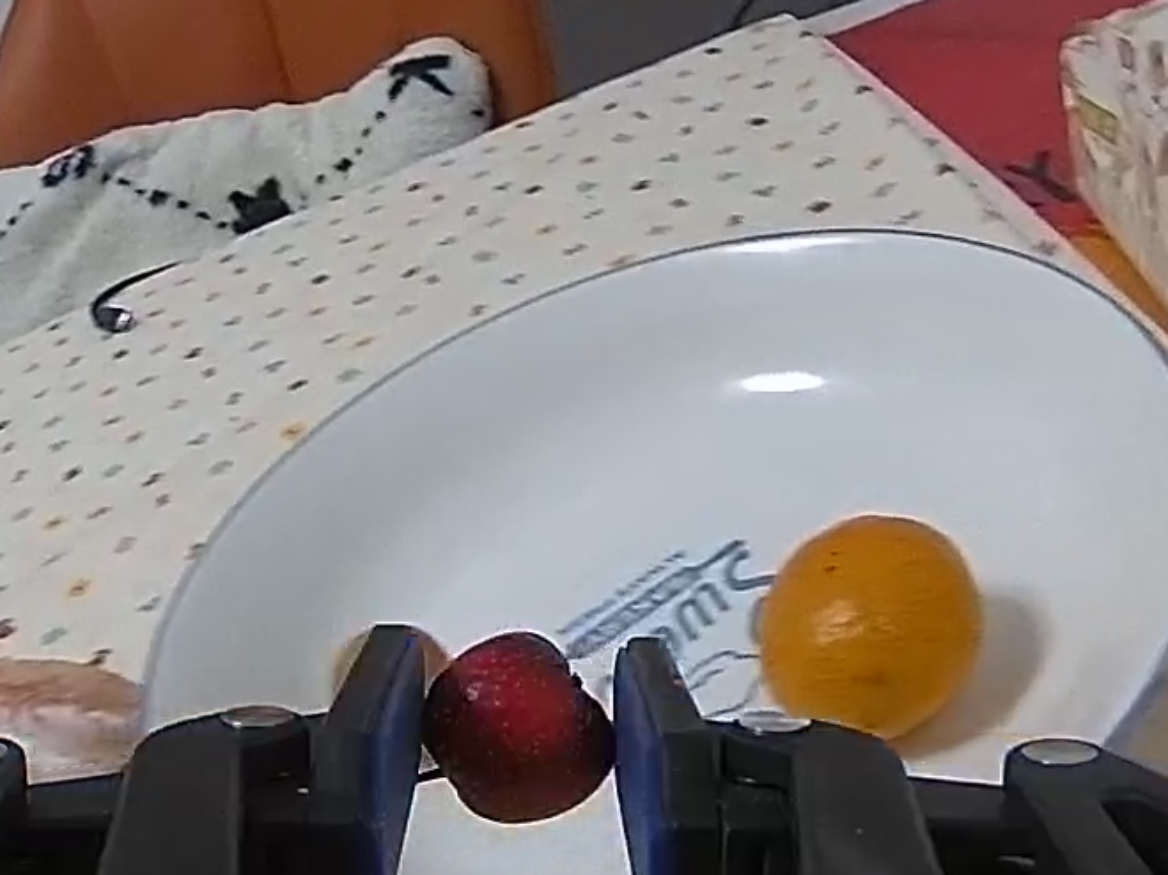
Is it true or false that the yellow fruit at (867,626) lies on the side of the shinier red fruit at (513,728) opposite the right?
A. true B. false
B

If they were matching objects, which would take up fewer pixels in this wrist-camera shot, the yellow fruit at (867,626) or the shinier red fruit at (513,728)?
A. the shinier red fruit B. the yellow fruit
B

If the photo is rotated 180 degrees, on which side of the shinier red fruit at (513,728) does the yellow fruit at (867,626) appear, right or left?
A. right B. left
B

